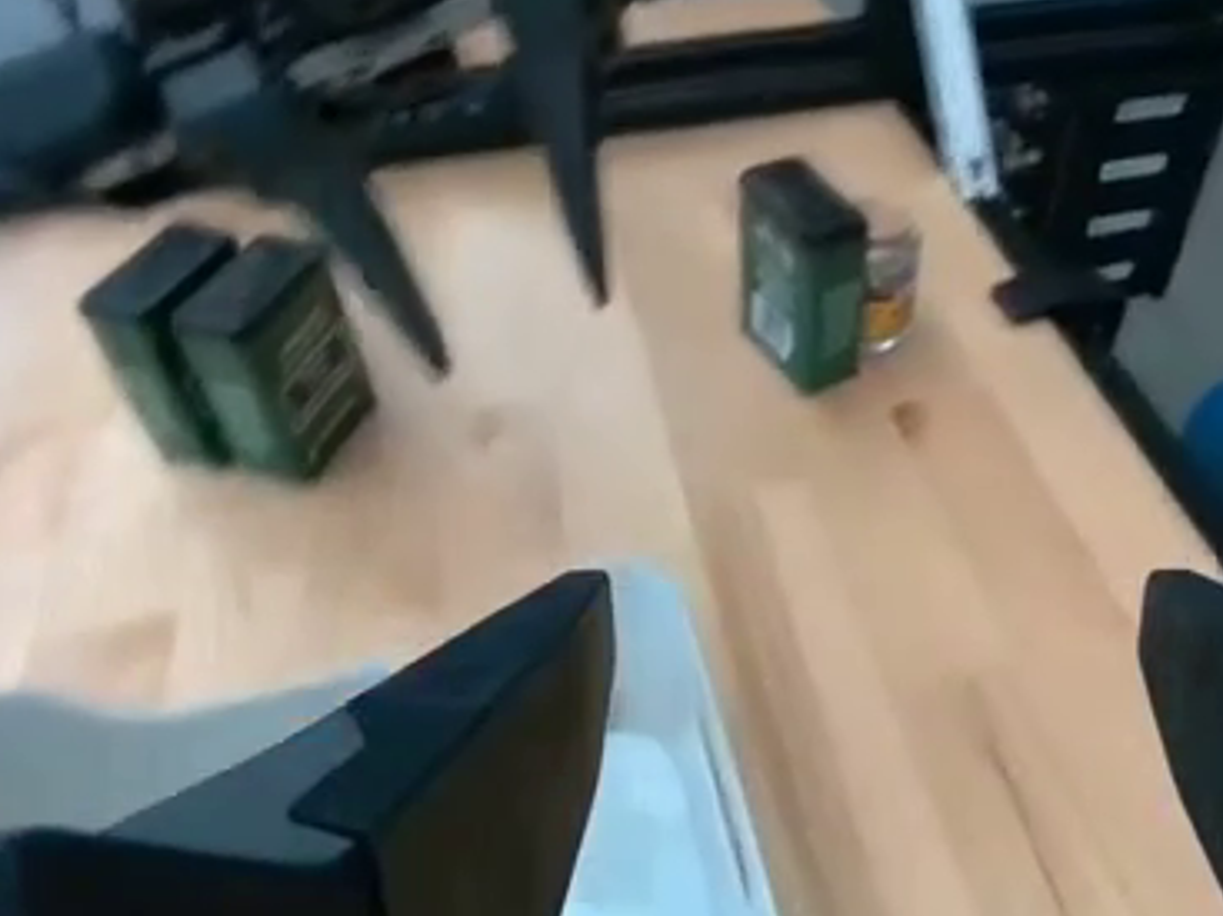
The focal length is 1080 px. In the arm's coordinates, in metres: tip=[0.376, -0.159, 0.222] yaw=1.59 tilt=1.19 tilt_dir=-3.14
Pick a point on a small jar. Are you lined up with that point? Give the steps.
Small jar: pixel (891, 238)
Spot straight below the gripper: below the image
Error right in the image ≈ 0.042 m
Error up in the image ≈ 0.322 m
Image right, in the arm's axes = (cos(yaw), sin(yaw)) = (cos(1.59), sin(1.59)) = (-0.019, 1.000)
Image up, in the arm's axes = (-sin(yaw), cos(yaw)) = (-1.000, -0.019)
Move = error right * image right + error up * image up = 0.042 * (-0.019, 1.000) + 0.322 * (-1.000, -0.019) = (-0.323, 0.036) m
Goal = tip + move = (0.376, -0.159) + (-0.323, 0.036) = (0.053, -0.123) m
Distance to move = sqrt((-0.323)^2 + 0.036^2) = 0.325 m
Lined up (within 0.02 m)? 0.325 >= 0.02, so no
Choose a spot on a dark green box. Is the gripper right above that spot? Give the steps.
Dark green box: pixel (264, 331)
Spot straight below the gripper: below the image
Error right in the image ≈ -0.185 m
Error up in the image ≈ 0.241 m
Image right, in the arm's axes = (cos(yaw), sin(yaw)) = (cos(1.59), sin(1.59)) = (-0.019, 1.000)
Image up, in the arm's axes = (-sin(yaw), cos(yaw)) = (-1.000, -0.019)
Move = error right * image right + error up * image up = -0.185 * (-0.019, 1.000) + 0.241 * (-1.000, -0.019) = (-0.237, -0.190) m
Goal = tip + move = (0.376, -0.159) + (-0.237, -0.190) = (0.139, -0.349) m
Distance to move = sqrt((-0.237)^2 + (-0.190)^2) = 0.304 m
Lined up (within 0.02 m)? 0.304 >= 0.02, so no
